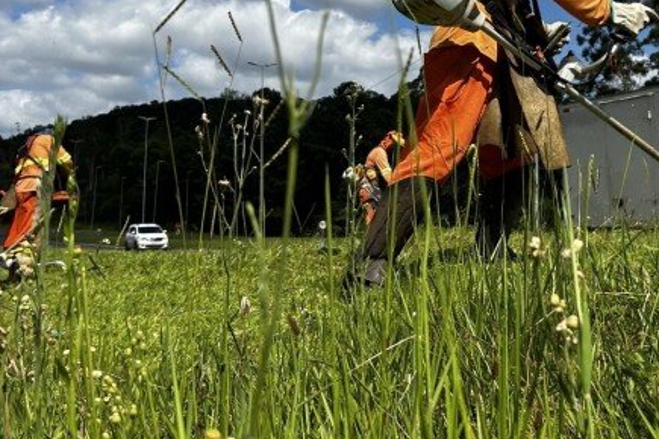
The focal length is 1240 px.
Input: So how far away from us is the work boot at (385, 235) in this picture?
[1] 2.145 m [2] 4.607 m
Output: 2
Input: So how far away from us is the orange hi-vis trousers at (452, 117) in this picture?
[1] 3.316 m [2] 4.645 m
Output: 2
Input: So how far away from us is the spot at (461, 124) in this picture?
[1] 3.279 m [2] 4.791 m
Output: 2
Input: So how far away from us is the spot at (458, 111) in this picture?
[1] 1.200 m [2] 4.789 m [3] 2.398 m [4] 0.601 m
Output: 2
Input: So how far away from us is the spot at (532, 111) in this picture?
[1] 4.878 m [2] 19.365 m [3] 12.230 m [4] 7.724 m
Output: 1
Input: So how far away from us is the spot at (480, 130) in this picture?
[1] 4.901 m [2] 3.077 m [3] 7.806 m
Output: 1
